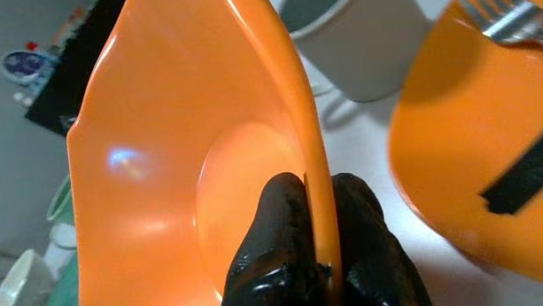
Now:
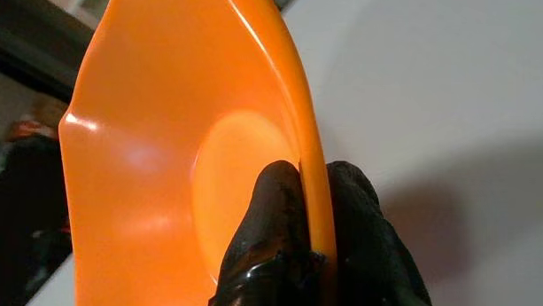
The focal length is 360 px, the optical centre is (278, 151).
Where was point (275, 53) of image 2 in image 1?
moved
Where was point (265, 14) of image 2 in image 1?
moved
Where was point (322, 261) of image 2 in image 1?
on the gripper
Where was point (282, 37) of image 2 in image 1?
moved
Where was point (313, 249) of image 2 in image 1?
on the gripper
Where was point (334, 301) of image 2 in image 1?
on the gripper
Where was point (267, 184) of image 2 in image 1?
on the gripper
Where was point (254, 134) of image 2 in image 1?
moved
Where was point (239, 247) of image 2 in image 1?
on the gripper
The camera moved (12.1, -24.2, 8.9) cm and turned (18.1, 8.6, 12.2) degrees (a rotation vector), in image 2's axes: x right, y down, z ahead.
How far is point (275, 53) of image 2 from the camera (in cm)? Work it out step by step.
Match in image 1: it moved, so can't triangulate
Depth ≈ 7.2 cm
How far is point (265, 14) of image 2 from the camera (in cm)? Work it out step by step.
Match in image 1: it moved, so can't triangulate
Depth ≈ 7.5 cm
